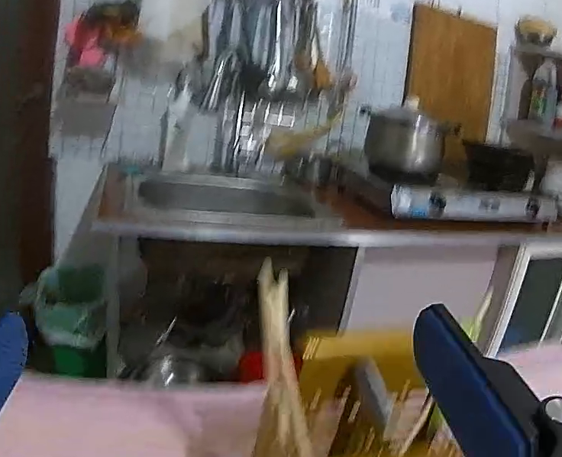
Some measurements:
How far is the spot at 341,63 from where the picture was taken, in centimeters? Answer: 151.9 cm
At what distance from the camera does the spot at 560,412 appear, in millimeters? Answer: 73 mm
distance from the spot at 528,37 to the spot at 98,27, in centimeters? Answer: 167.8 cm
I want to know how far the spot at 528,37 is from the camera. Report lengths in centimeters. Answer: 168.2 cm
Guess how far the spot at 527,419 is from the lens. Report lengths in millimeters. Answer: 74 mm
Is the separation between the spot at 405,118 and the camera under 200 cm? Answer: yep
